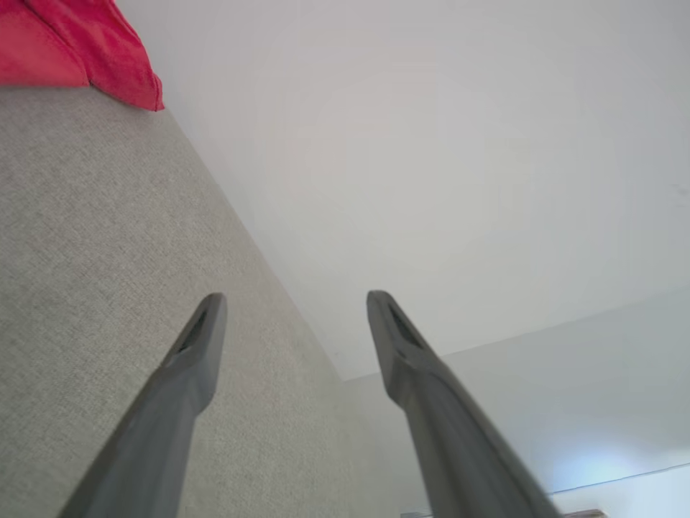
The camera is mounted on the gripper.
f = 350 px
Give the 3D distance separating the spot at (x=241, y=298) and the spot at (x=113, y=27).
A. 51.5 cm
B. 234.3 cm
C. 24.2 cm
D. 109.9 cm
C
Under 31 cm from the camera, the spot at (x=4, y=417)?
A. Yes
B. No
A
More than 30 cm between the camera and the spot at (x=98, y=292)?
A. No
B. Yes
A
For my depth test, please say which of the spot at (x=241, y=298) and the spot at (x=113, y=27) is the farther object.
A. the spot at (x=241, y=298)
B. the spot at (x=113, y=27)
A
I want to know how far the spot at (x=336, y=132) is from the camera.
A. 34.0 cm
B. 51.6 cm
B
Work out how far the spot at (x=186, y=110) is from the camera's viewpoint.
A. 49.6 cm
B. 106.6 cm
A
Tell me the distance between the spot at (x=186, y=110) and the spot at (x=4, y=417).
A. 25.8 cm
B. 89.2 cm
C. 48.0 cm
C
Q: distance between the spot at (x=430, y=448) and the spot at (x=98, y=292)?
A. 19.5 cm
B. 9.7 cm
A
